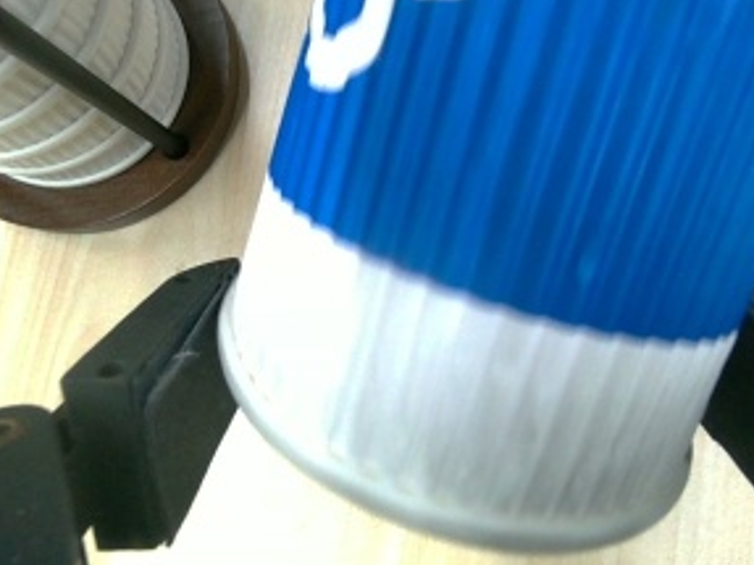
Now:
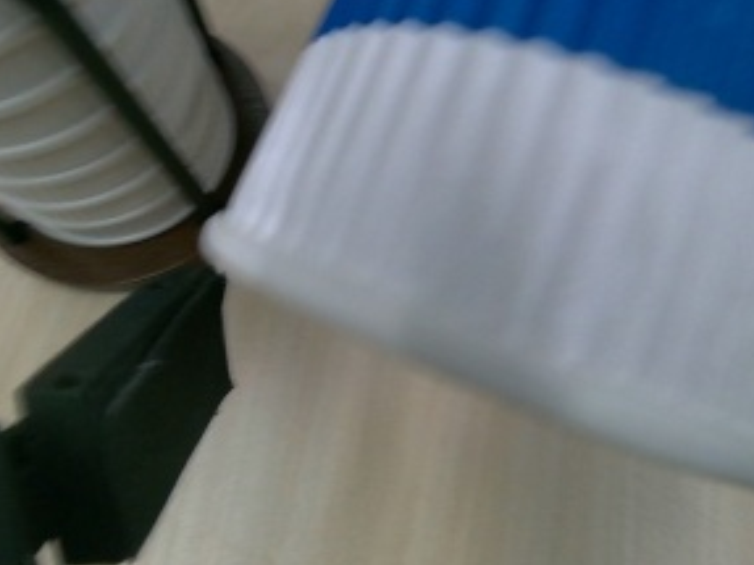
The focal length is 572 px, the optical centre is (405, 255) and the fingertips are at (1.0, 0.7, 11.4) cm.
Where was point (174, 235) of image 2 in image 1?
[140, 170]
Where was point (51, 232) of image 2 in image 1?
[11, 177]
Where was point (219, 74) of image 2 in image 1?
out of view
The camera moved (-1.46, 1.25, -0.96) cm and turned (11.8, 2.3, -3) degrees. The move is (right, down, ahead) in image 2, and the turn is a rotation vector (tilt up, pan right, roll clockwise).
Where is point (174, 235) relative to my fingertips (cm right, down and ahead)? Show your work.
Same point in image 1: (140, 170)
Lens distortion: small
Without the rotation = (140, 170) rotated by (-11.8, -2.3, 3) degrees = (117, 273)
Disparity in x = 117 - 174 = -57 px
Pixels from centre = 117 - 405 = -288 px
Depth = (focal length × move right - pixels from centre × move ahead) / disparity = (572 × (-1.46) - (-288) × (-0.96)) / (-57) = (-835.12 - 276.48) / (-57) = -1111.6 / (-57) = 19.5 cm
Right of the camera = (x - centre x) × depth / focal length = (174 - 405) × 19.5 / 572 = -7.9 cm
Down from the camera = (y - centre y) × depth / focal length = (235 - 255) × 19.5 / 572 = -0.7 cm
Offset = (right, down, depth) - fingertips = (-7.9, -0.7, 19.5) - (1.0, 0.7, 11.4) = (-8.9, -1.4, 8.1) cm
Is that point where the fingertips would close? no
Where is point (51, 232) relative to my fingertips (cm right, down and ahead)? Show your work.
Same point in image 1: (11, 177)
Lens distortion: small
Without the rotation = (11, 177) rotated by (-11.8, -2.3, 3) degrees = (-18, 273)
Disparity in x = -18 - 51 = -69 px
Pixels from centre = -18 - 405 = -423 px
Depth = (focal length × move right - pixels from centre × move ahead) / disparity = (572 × (-1.46) - (-423) × (-0.96)) / (-69) = (-835.12 - 406.08) / (-69) = -1241.2 / (-69) = 18.0 cm
Right of the camera ≈ -11.3 cm
Down from the camera ≈ -0.7 cm
Offset = (right, down, depth) - fingertips = (-11.3, -0.7, 18.0) - (1.0, 0.7, 11.4) = (-12.3, -1.4, 6.6) cm
Is that point where the fingertips would close? no
